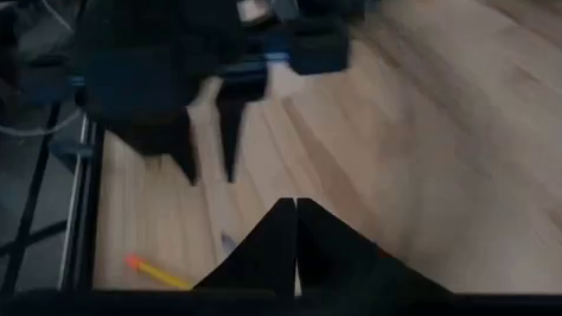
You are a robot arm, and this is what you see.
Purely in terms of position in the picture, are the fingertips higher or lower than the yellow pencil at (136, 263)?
higher
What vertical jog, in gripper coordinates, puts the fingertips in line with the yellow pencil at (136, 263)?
6.7 in down
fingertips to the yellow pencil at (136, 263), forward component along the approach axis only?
8.4 in
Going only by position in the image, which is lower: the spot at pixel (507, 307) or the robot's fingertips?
the spot at pixel (507, 307)
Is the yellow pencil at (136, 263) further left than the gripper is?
yep
